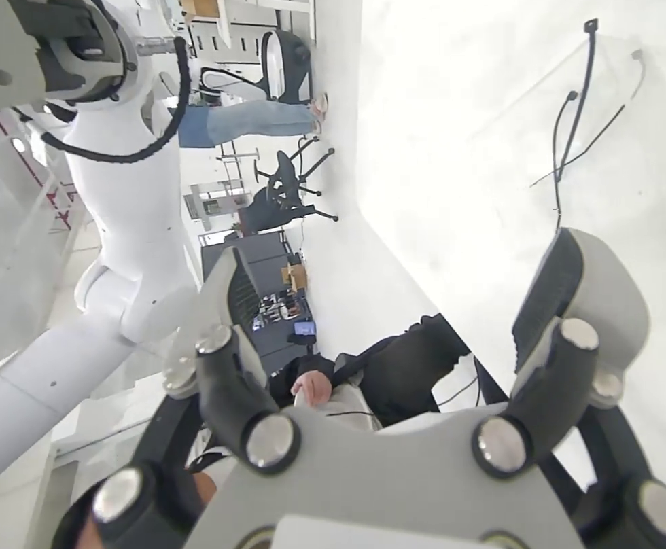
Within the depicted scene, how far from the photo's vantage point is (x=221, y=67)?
2.987 metres

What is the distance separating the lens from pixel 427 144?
29.3cm

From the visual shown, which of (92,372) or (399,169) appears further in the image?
(92,372)

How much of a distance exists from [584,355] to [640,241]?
5.61 inches

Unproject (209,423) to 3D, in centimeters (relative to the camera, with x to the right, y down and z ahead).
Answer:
(-2.5, 3.1, 7.9)

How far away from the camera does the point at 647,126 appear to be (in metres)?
0.118

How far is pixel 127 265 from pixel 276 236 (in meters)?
5.556

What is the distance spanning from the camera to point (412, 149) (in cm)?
32.2

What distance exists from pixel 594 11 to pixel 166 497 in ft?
0.852

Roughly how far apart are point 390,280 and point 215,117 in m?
1.758

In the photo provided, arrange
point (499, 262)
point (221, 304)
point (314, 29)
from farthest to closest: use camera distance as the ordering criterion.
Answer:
1. point (314, 29)
2. point (499, 262)
3. point (221, 304)

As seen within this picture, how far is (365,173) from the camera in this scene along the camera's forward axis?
0.456 metres

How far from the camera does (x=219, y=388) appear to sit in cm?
8.1

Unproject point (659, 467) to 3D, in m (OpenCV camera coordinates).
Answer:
(0.199, 0.118, 0.170)

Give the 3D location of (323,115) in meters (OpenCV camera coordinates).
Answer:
(-0.070, -1.389, 2.491)

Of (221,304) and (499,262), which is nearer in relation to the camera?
(221,304)

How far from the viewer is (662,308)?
0.461 ft

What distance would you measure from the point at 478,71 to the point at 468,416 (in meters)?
0.254

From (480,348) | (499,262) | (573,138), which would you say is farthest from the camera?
(480,348)

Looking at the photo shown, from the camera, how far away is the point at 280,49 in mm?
2238

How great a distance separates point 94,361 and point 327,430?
0.439 m

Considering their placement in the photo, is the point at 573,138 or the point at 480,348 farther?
the point at 480,348

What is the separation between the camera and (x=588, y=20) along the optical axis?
126 mm
